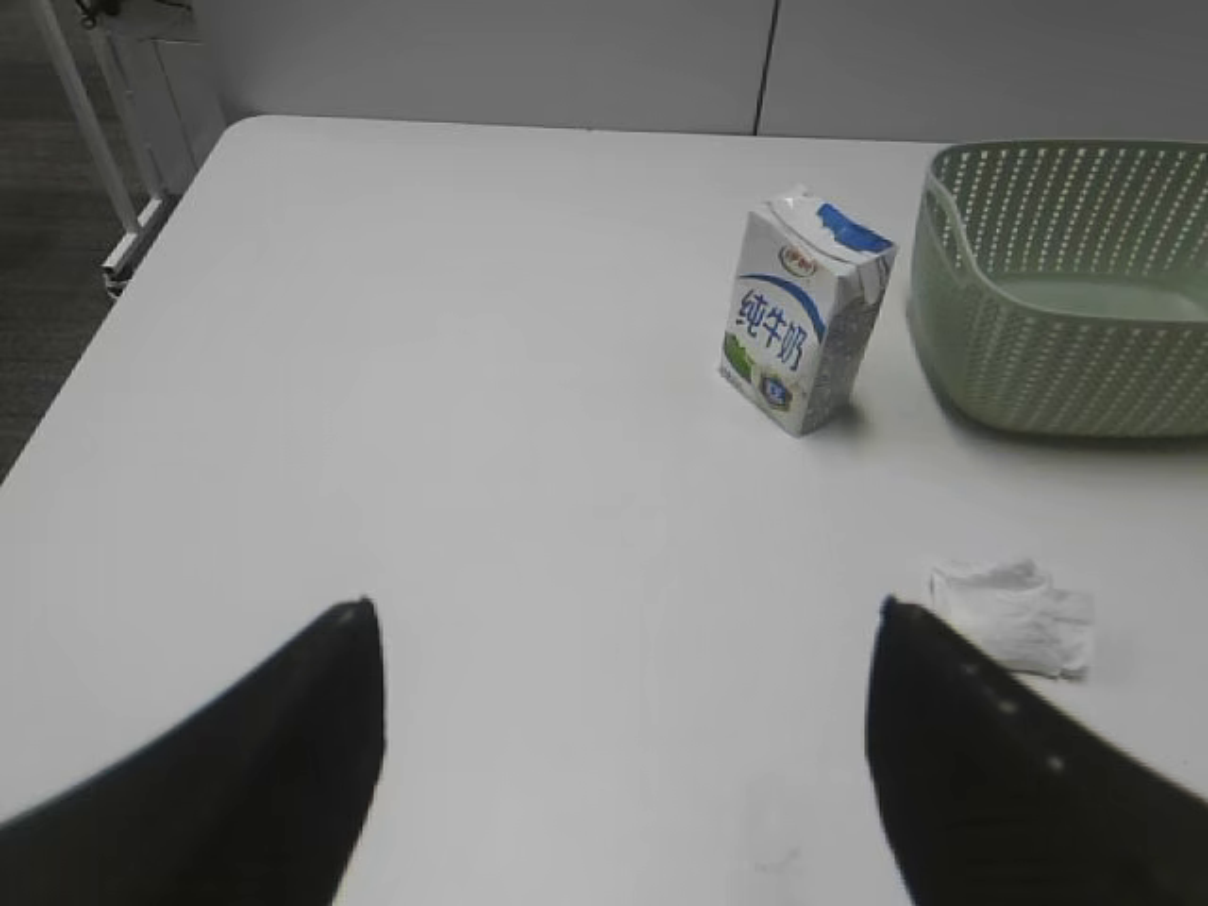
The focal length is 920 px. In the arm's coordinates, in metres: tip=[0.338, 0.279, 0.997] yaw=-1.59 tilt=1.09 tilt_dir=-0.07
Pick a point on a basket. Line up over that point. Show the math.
Basket: at (1057, 359)
Where the gripper would land: below the picture
Error right in the picture ≈ 0.218 m
Error up in the picture ≈ 0.255 m
Picture right, in the arm's axes = (cos(yaw), sin(yaw)) = (cos(-1.59), sin(-1.59)) = (-0.019, -1.000)
Picture up, in the arm's axes = (-sin(yaw), cos(yaw)) = (1.000, -0.019)
Move = error right × picture right + error up × picture up = 0.218 × (-0.019, -1.000) + 0.255 × (1.000, -0.019) = (0.251, -0.223) m
Target = tip + move = (0.338, 0.279) + (0.251, -0.223) = (0.589, 0.056) m
Distance to move = √(0.251² + (-0.223)²) = 0.336 m
Lined up before moving (within 0.02 m)? 0.336 ≥ 0.02, so no
